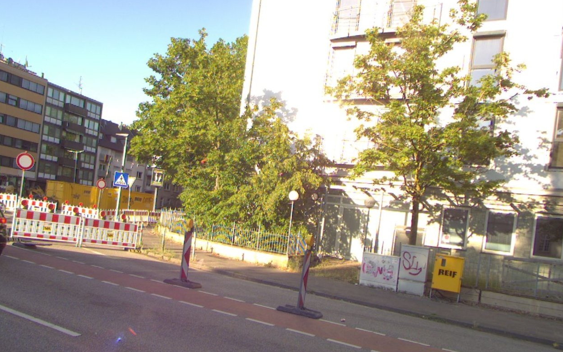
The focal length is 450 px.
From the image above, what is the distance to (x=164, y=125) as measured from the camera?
1881 centimetres

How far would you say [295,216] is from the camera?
18.8 meters

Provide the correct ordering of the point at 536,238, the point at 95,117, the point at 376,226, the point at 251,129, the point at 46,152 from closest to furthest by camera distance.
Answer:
1. the point at 536,238
2. the point at 376,226
3. the point at 251,129
4. the point at 46,152
5. the point at 95,117

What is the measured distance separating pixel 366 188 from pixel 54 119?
2464 inches

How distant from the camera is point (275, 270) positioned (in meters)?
15.4

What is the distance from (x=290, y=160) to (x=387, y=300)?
7.11 m

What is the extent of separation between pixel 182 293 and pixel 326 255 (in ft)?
40.4

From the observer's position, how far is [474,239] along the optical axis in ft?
59.9

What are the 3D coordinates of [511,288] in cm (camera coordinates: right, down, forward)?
(686, 330, 1404)

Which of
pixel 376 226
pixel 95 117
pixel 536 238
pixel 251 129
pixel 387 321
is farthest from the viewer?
pixel 95 117

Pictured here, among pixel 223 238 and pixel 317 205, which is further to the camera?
pixel 317 205

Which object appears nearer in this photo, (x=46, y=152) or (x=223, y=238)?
(x=223, y=238)

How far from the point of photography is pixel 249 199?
17.2 m

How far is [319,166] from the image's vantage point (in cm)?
1995

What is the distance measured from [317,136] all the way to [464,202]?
22.2 ft

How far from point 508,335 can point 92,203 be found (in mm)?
42295

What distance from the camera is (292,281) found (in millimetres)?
13196

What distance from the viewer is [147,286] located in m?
8.93

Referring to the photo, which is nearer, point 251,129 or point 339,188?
point 339,188

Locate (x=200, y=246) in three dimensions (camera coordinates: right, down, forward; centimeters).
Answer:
(-351, 293, 1890)

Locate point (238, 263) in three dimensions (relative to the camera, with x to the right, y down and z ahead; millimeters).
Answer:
(-1573, 3064, 15947)

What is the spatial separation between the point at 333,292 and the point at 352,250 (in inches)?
315

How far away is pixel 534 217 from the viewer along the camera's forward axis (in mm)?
17667
